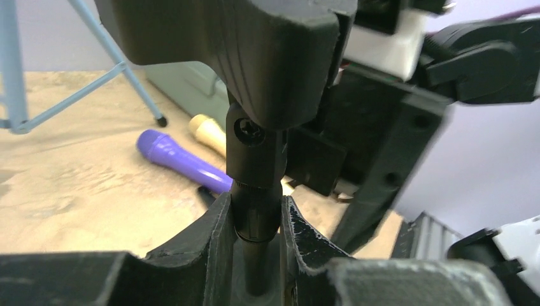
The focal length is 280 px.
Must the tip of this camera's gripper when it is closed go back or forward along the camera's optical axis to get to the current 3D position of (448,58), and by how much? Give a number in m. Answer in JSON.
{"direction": "forward", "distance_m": 0.047}

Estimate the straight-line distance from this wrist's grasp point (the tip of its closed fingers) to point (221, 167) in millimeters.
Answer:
351

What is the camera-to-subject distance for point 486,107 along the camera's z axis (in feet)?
1.625

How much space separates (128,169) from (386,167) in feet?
1.236

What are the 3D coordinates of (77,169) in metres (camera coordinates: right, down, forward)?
(-0.266, 0.021, 0.369)

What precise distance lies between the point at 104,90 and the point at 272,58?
1.987ft

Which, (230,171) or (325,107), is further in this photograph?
(325,107)

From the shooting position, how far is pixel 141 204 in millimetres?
363

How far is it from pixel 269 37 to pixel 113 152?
43.7 centimetres

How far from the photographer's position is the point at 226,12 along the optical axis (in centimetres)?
7.0

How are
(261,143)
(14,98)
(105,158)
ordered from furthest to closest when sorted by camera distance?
(105,158)
(14,98)
(261,143)

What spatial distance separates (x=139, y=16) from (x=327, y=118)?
4.54 inches

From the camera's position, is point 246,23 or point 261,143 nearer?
point 246,23

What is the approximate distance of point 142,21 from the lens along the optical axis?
0.256 ft

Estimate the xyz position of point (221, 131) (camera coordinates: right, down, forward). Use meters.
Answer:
(-0.097, -0.042, 0.511)

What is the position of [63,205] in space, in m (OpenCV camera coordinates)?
(-0.248, 0.061, 0.321)

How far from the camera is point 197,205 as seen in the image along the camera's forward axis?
0.397 m

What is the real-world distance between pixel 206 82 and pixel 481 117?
0.512 metres

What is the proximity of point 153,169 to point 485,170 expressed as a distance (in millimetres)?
608

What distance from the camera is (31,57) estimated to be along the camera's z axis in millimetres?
507

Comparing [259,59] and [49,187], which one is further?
[49,187]

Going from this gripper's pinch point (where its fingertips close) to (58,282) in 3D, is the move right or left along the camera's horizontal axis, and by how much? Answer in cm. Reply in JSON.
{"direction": "left", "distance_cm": 1.7}

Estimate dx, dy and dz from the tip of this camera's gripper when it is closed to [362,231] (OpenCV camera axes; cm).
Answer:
(6.0, 2.2, 1.5)

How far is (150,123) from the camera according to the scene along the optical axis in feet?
1.699

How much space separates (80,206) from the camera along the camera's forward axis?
0.328 meters

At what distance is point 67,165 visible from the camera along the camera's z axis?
1.213 ft

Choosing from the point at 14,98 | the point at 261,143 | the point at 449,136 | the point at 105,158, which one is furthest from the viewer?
the point at 449,136
